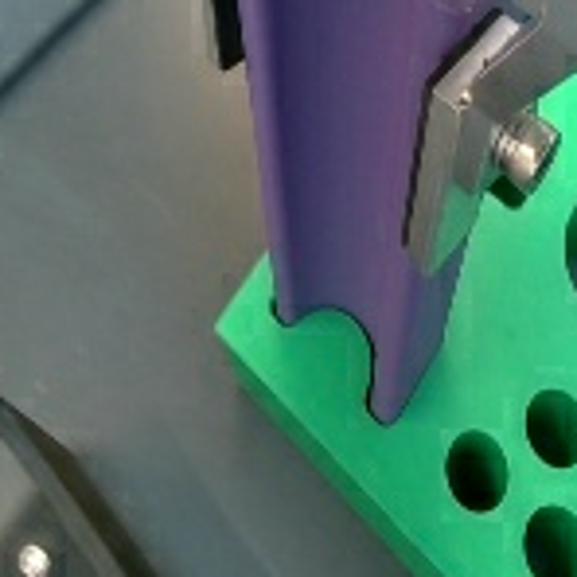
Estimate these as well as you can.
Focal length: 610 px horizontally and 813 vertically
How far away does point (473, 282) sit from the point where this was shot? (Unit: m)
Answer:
0.240 m.
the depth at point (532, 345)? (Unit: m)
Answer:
0.229 m.
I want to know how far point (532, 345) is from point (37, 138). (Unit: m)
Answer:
0.282 m.
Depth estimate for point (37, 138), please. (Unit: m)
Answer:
0.354 m.
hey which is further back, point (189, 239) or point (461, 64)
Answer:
Point (189, 239).
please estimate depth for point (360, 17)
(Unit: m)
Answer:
0.140 m.
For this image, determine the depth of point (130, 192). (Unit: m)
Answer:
0.334 m.
